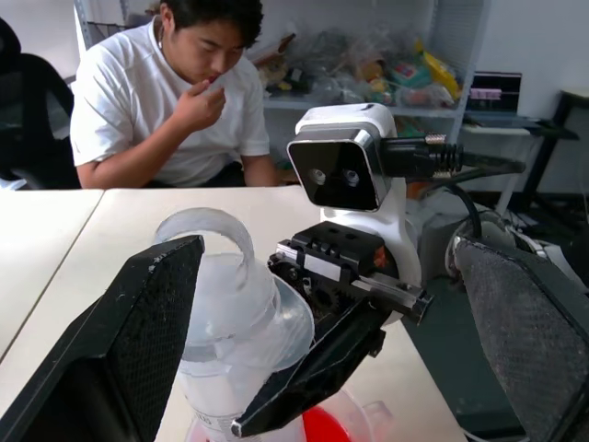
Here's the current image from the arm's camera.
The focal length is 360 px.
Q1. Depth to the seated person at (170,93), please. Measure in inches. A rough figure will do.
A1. approx. 33 inches

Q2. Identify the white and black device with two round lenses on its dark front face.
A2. It is a camera mounted on a robot arm.

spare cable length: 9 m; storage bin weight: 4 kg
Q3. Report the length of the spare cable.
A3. 9 m

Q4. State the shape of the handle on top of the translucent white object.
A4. A curved loop

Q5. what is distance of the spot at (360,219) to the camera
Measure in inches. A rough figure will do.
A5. approx. 8 inches

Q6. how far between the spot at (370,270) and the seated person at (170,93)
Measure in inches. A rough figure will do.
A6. approx. 32 inches

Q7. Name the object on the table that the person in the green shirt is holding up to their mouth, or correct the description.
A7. The shirt is white, not green.

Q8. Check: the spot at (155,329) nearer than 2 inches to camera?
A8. nope

